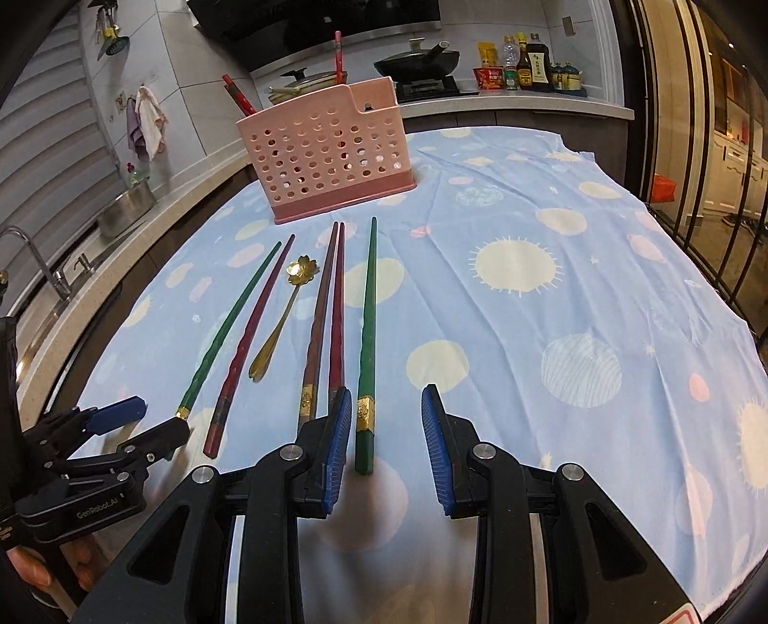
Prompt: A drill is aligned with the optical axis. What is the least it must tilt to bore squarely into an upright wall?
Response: ~43°

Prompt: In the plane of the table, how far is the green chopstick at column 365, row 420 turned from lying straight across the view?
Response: ~88°

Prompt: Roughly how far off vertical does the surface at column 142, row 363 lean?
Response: ~90°

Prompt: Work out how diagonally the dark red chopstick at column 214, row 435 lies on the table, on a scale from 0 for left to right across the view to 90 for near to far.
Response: ~67°

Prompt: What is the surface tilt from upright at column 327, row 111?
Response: ~3°

